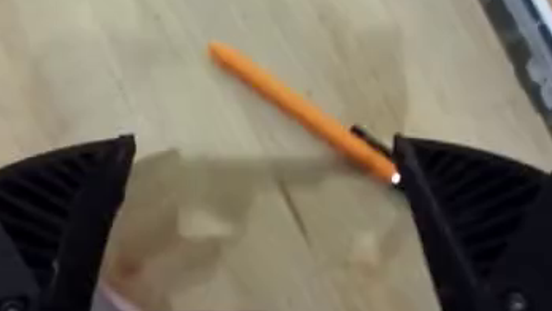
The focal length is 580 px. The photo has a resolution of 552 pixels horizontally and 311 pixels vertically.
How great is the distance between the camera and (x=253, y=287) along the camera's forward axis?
11.59 inches

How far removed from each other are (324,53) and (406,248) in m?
0.11

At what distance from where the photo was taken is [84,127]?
28.7 cm

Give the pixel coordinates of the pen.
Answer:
(292, 107)

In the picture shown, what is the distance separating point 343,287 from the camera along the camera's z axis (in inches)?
11.77

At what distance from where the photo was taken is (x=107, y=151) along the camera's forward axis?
19.3cm

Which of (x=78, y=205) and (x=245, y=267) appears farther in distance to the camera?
(x=245, y=267)

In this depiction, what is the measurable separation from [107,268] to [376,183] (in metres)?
0.14

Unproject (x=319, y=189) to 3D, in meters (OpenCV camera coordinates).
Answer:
(0.022, 0.017, 0.298)

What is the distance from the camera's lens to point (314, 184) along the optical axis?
0.977ft

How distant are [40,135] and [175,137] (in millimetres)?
66

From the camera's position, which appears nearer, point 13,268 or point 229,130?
point 13,268

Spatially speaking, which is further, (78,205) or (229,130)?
(229,130)

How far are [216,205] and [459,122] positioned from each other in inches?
5.22

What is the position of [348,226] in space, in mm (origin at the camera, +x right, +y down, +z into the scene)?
(36, 35, 299)

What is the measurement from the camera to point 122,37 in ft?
0.95

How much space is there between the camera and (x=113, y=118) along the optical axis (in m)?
0.29

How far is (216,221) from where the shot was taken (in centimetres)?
29.3
